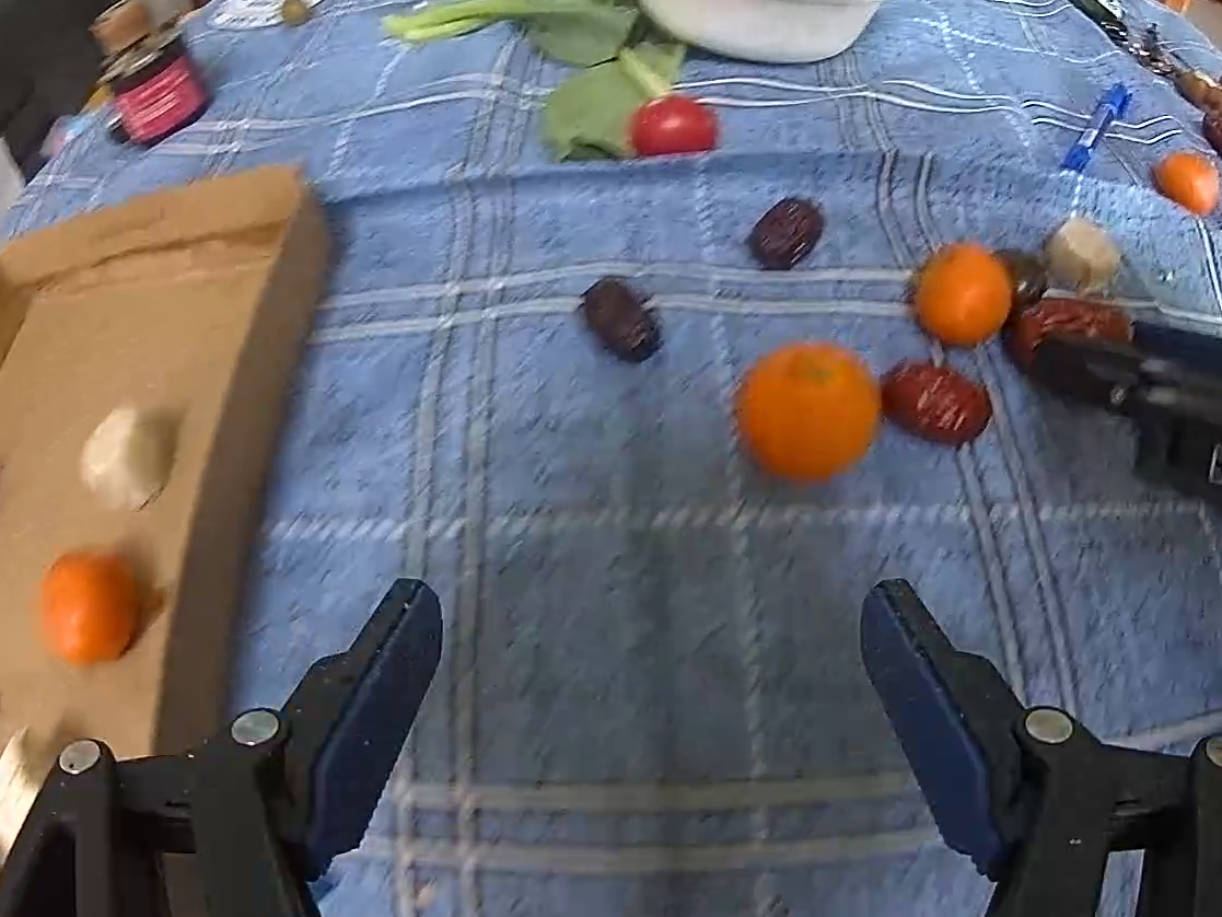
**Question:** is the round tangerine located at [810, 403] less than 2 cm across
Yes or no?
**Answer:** No

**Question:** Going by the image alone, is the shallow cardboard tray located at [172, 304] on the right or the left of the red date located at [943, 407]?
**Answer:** left

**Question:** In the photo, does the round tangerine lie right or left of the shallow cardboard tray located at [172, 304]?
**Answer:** right

